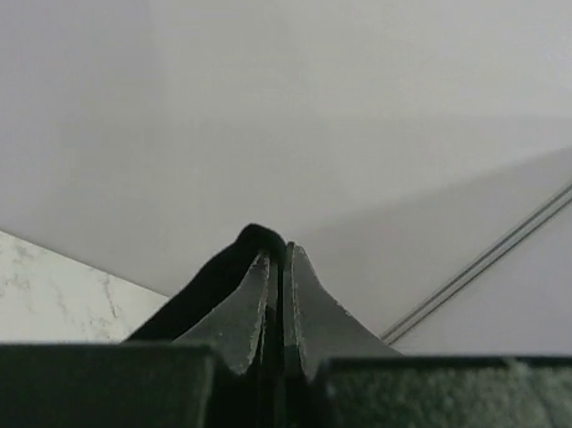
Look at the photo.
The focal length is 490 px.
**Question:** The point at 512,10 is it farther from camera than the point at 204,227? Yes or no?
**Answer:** no

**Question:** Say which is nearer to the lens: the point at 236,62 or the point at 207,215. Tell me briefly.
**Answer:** Pretty sure it's the point at 236,62.

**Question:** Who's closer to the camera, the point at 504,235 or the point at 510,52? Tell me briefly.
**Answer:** The point at 510,52 is the nearer one.

